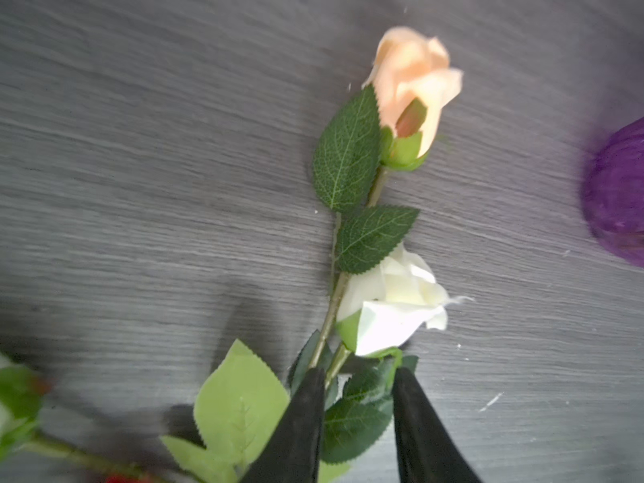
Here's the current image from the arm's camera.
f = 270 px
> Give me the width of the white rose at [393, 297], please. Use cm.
I'd put it at 3.8 cm.
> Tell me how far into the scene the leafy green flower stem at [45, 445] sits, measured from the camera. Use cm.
That's 11.5 cm.
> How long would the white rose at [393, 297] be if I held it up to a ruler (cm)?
Roughly 5.3 cm.
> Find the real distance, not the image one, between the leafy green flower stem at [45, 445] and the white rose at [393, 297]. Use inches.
Around 6.3 in.
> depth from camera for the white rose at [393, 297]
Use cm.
About 12.3 cm from the camera.
